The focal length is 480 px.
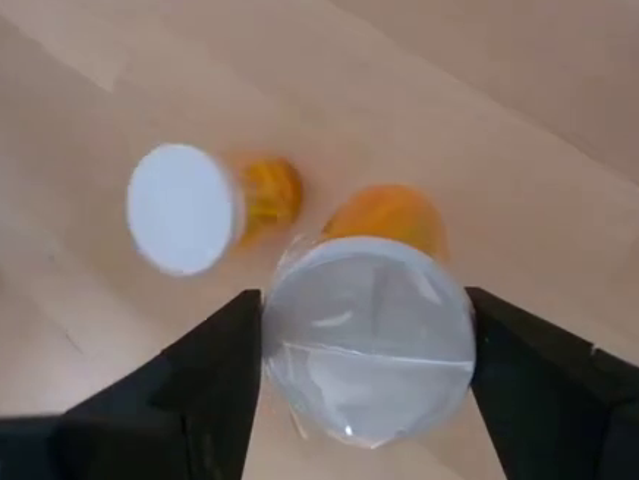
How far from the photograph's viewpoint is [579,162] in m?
0.176

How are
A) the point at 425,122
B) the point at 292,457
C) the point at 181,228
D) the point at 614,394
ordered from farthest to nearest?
the point at 292,457 > the point at 425,122 > the point at 181,228 > the point at 614,394

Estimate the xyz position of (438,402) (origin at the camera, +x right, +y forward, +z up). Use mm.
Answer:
(25, 98, -34)

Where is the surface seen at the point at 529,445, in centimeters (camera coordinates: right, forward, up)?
(3.4, 7.6, -3.3)

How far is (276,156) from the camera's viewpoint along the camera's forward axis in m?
0.224

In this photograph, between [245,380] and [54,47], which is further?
[54,47]

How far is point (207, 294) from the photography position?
25.2 cm

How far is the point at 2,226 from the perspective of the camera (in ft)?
1.014

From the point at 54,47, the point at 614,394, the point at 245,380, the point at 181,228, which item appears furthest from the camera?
the point at 54,47

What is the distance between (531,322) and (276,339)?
0.171 feet

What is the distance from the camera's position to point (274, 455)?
25.0 cm

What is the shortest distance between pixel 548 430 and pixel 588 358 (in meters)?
0.012

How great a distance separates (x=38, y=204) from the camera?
29.3 cm

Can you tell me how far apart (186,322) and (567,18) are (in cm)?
22.6

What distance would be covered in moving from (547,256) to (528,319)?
4.36 inches

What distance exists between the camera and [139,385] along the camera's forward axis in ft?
0.215

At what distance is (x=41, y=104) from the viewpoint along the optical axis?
280 millimetres

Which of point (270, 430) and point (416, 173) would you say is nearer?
point (416, 173)

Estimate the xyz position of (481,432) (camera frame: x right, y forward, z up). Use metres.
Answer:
(0.070, 0.205, -0.083)

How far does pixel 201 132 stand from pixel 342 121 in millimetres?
76

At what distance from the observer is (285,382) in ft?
0.348

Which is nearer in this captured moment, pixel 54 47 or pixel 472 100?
pixel 472 100

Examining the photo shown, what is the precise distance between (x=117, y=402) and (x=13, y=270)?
0.999 ft
